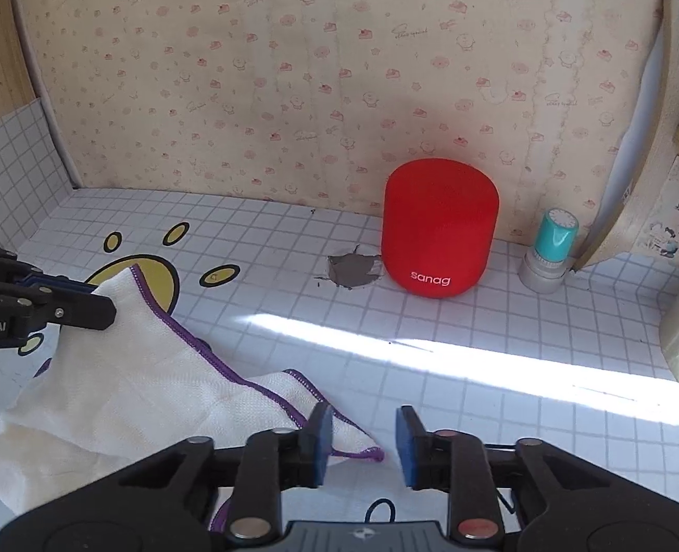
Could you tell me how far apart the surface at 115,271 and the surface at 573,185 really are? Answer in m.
0.387 metres.
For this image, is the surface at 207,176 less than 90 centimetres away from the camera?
Yes.
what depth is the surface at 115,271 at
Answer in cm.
31.1 centimetres.
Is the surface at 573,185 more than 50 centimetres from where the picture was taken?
No.
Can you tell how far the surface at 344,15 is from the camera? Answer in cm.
21.9 centimetres.
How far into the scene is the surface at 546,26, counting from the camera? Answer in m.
0.179 metres.
